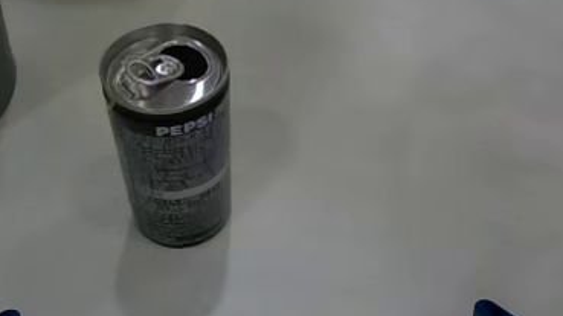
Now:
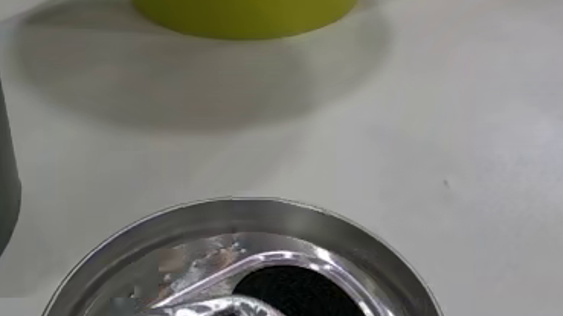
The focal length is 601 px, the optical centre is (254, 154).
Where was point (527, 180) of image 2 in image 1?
[316, 13]
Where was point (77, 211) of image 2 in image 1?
[49, 61]
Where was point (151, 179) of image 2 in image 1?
[91, 37]
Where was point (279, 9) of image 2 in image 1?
out of view
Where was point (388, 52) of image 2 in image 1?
out of view
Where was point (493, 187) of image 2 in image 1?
[296, 19]
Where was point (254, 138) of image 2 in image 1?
[150, 4]
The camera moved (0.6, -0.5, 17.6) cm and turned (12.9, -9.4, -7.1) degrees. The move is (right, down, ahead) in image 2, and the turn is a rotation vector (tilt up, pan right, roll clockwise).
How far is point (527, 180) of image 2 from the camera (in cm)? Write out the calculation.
Same point in image 1: (316, 13)
Lens distortion: small
With the camera's turn undone = (316, 13) rotated by (-12.9, 9.4, 7.1) degrees = (424, 163)
Shift in x = 424 - 527 = -103 px
Pixels from centre = 424 - 254 = 170 px
Depth = (focal length · move right - pixels from centre · move ahead) / shift = (601 · 0.6 - 170 · 17.6) / (-103) = (360.6 - 2992) / (-103) = -2631.4 / (-103) = 25.5 cm
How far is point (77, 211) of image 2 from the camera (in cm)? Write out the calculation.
Same point in image 1: (49, 61)
Lens distortion: small
With the camera's turn undone = (49, 61) rotated by (-12.9, 9.4, 7.1) degrees = (160, 181)
Shift in x = 160 - 77 = 83 px
Pixels from centre = 160 - 254 = -94 px
Depth = (focal length · move right - pixels from centre · move ahead) / shift = (601 · 0.6 - (-94) · 17.6) / 83 = (360.6 - (-1654.4)) / 83 = 2015 / 83 = 24.3 cm
